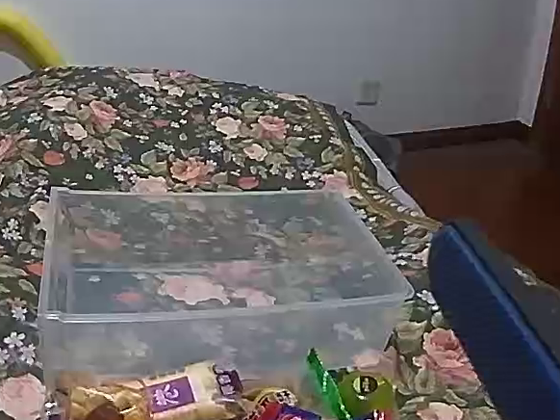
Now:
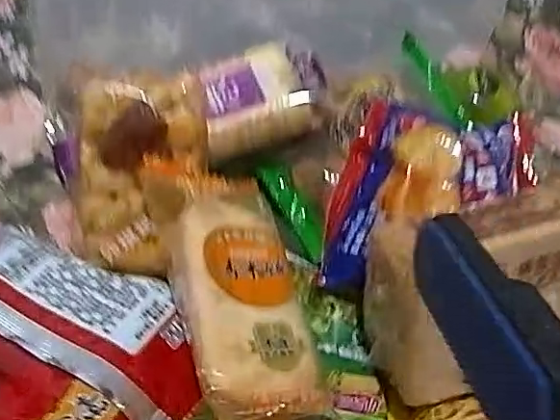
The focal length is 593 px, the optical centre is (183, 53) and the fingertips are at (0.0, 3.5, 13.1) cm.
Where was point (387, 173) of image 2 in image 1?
out of view
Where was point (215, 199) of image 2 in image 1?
out of view
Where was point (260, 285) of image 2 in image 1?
out of view
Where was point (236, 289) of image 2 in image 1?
out of view
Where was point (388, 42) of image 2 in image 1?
[300, 354]
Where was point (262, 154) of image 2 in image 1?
out of view
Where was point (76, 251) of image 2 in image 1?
out of view
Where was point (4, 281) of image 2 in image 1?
out of view
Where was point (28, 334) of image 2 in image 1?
out of view
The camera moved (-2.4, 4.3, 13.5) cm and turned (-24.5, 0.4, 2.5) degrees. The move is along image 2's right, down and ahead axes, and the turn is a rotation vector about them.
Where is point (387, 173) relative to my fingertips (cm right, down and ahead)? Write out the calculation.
In image 1: out of view, so can't triangulate
Depth by eye ≈ 20.6 cm
Right of the camera ≈ 7.5 cm
Down from the camera ≈ 4.4 cm
From the fingertips = (right, down, depth) - fingertips = (7.5, 4.4, 20.6) - (0.0, 3.5, 13.1) = (7.5, 0.9, 7.5) cm
Between the fingers? no
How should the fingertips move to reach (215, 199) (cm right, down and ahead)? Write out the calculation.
In image 1: out of view, so can't triangulate
Depth by eye ≈ 19.1 cm
Right of the camera = (x - centre x) × depth / focal length = (215 - 183) × 19.1 / 593 = 1.0 cm
Down from the camera = (y - centre y) × depth / focal length = (199 - 53) × 19.1 / 593 = 4.7 cm
From the fingertips = (right, down, depth) - fingertips = (1.0, 4.7, 19.1) - (0.0, 3.5, 13.1) = (1.0, 1.2, 6.0) cm
Between the fingers? no
